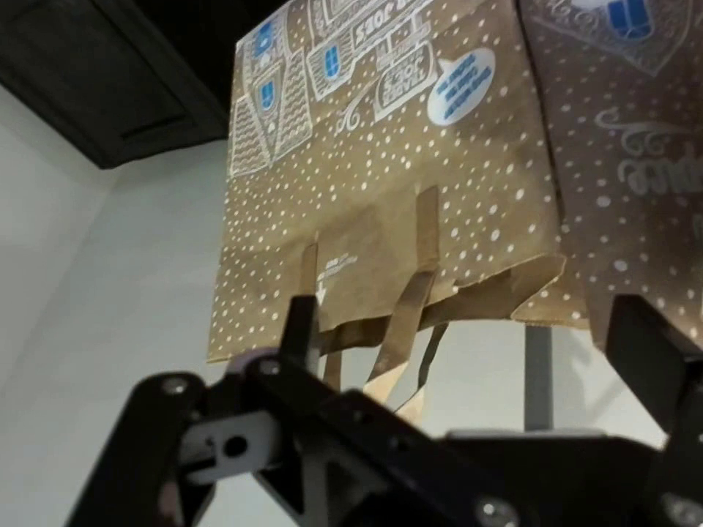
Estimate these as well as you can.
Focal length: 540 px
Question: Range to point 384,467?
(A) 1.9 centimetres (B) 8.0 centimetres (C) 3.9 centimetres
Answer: B

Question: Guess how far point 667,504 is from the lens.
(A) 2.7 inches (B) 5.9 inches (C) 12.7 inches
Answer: A

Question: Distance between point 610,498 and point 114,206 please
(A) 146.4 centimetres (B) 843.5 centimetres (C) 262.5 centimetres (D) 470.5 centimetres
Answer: A

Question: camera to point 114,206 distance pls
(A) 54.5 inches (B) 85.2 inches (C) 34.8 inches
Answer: A

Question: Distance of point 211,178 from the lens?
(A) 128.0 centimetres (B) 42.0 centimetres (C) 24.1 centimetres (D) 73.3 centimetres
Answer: A

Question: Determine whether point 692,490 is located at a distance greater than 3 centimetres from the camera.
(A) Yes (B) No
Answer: A

